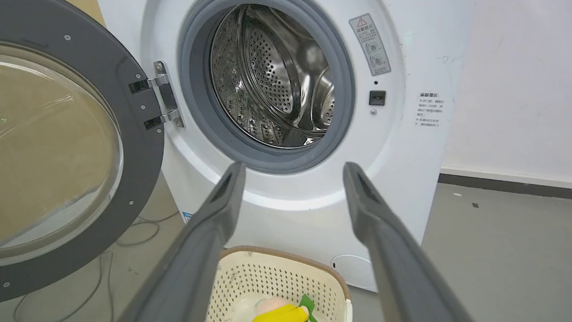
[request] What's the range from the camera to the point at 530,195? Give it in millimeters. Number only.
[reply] 779
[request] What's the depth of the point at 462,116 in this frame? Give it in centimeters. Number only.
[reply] 73.8
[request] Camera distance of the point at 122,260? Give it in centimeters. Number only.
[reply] 76.6
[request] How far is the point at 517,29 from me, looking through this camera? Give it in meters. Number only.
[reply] 0.580
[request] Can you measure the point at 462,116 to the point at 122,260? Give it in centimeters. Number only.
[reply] 114.8
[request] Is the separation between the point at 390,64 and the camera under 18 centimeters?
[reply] no
